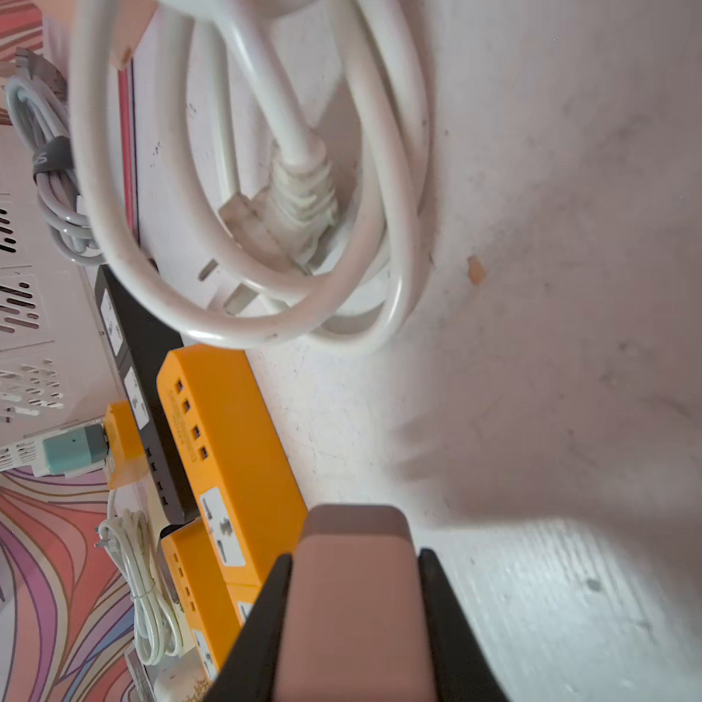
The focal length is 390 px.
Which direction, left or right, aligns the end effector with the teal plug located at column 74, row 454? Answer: left
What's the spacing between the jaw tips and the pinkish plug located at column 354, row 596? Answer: 24 mm
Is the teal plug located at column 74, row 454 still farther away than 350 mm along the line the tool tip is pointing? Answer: nope
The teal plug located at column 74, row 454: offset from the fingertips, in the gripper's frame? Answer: left 255 mm, then down 149 mm, then forward 214 mm
